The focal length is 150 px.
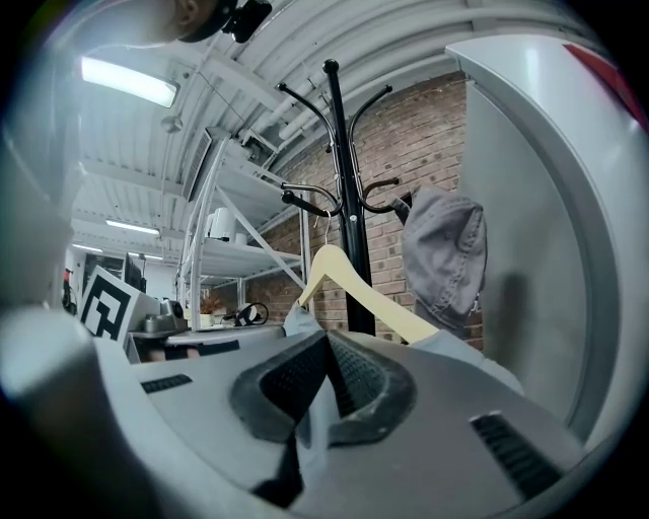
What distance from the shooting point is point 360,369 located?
71mm

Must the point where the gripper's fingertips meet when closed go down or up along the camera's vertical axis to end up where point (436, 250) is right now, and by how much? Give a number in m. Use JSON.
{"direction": "up", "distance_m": 0.060}

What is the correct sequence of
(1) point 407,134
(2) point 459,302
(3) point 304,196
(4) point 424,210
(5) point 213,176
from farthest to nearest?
1. (3) point 304,196
2. (1) point 407,134
3. (5) point 213,176
4. (4) point 424,210
5. (2) point 459,302

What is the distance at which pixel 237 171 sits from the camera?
2.316 feet

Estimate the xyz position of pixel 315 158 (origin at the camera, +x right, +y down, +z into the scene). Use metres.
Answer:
(-0.089, -0.836, 1.168)

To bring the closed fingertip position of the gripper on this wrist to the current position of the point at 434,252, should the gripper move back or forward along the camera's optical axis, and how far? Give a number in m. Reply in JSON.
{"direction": "forward", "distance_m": 0.051}

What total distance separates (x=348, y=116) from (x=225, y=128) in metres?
1.269

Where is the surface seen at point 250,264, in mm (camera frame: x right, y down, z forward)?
(-517, 47, 989)

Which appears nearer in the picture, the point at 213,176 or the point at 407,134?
the point at 213,176

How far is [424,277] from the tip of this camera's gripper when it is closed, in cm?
13.1

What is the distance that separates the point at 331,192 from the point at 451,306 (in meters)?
1.010

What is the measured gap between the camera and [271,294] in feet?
4.200

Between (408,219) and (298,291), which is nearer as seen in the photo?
(408,219)

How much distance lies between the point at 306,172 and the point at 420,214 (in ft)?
4.158

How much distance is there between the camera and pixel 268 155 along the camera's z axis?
145.7 cm

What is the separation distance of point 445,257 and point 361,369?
158mm

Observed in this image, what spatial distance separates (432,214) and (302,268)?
2.682 feet

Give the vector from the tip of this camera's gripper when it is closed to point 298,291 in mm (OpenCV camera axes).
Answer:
(-191, 192, 964)

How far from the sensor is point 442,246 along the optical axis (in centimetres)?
15.6

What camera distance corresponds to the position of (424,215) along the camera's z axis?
0.169 m

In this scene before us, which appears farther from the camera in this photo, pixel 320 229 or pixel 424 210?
pixel 320 229

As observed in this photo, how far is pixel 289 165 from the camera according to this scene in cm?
140.3

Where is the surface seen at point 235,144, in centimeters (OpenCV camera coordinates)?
(-85.8, -106.9, 113.4)

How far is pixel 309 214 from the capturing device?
1105 millimetres

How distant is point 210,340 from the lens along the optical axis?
0.096m

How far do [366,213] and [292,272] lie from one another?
1.707 feet

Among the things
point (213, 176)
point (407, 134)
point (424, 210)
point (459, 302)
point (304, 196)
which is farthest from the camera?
point (304, 196)
